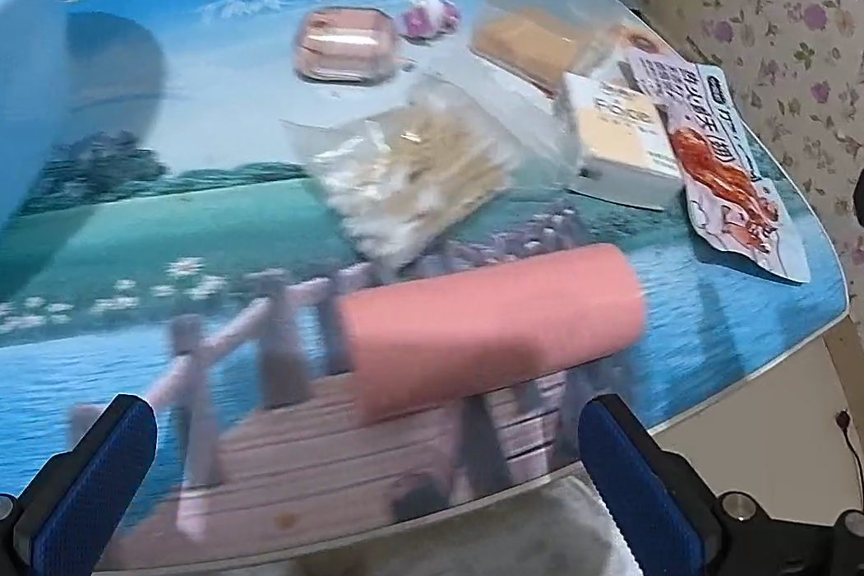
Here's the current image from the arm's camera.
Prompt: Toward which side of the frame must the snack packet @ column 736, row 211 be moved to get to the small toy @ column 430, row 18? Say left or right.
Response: left

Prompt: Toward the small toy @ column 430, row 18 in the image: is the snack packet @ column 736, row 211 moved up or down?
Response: up

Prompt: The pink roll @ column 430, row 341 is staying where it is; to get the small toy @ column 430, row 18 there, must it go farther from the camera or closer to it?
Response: closer

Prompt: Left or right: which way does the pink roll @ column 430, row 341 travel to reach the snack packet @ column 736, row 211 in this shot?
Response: right

